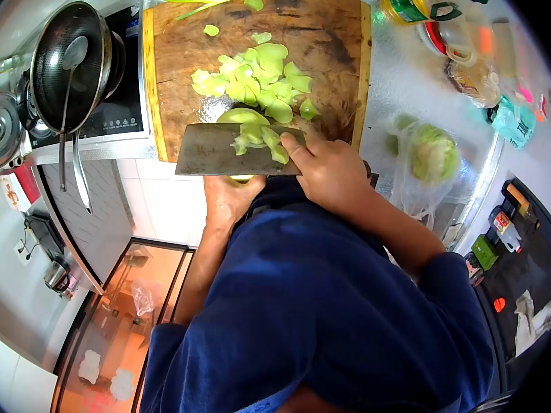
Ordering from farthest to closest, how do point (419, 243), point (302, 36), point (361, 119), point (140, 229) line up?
point (140, 229), point (361, 119), point (302, 36), point (419, 243)

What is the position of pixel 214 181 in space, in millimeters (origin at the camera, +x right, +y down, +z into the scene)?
(-96, -39, 320)

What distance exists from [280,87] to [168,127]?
0.268m

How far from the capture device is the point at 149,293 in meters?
1.209

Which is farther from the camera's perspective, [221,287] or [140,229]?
[140,229]

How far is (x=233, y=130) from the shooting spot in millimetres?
309

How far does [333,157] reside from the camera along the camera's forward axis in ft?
0.852

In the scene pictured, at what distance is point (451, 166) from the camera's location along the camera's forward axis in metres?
0.347

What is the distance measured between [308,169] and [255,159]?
73 millimetres

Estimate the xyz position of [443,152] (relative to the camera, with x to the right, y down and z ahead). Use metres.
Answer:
(0.386, -0.118, 0.356)

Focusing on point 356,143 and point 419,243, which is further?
point 356,143

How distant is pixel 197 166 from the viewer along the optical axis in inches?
10.12

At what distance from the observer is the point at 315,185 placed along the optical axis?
27.6cm

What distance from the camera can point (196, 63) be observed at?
1.113ft

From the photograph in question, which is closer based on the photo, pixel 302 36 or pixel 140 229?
pixel 302 36

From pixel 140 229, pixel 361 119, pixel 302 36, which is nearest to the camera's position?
pixel 302 36

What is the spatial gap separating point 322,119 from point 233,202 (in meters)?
0.267

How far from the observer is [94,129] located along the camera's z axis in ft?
1.394

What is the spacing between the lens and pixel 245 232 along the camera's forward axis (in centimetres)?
32.0

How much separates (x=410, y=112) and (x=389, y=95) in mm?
80

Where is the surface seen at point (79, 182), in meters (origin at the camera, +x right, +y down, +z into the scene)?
(-0.447, -0.053, 0.328)

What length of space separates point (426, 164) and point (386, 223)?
274 millimetres

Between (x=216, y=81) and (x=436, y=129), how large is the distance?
20.30 inches
